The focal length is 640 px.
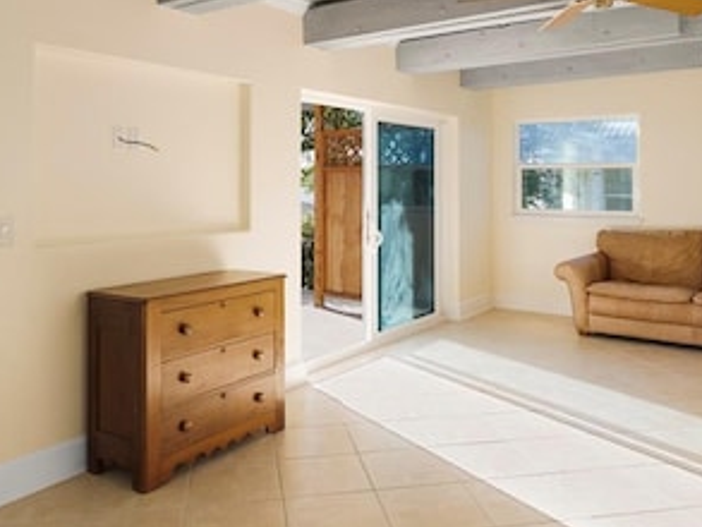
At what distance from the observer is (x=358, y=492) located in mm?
3009

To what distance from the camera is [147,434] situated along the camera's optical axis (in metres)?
2.94

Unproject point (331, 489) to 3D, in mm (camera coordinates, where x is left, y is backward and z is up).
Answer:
(81, -3034, -985)

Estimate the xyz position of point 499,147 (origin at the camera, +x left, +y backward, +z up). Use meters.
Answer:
(-1.60, -6.70, 1.28)

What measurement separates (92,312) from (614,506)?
8.14 feet

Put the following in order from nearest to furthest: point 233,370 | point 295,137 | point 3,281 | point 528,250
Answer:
point 3,281, point 233,370, point 295,137, point 528,250

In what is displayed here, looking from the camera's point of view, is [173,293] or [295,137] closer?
[173,293]

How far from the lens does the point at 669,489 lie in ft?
9.73

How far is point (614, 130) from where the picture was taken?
6067 mm

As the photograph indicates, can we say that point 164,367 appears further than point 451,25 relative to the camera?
No

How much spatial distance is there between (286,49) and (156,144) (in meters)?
1.18

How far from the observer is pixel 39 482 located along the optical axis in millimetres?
3039

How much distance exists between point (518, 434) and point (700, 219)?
3343 mm

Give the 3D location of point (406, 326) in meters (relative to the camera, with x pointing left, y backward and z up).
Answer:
(-0.50, -5.84, -0.52)

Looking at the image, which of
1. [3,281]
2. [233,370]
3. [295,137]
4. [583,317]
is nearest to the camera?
[3,281]

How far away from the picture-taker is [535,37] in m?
4.26

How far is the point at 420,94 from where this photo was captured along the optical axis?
5.54 meters

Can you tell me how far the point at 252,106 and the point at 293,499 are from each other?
2240mm

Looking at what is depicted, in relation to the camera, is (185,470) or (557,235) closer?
(185,470)

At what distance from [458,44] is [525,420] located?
9.00ft

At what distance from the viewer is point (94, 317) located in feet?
10.2

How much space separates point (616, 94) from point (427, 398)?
364 centimetres

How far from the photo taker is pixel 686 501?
2.86 metres
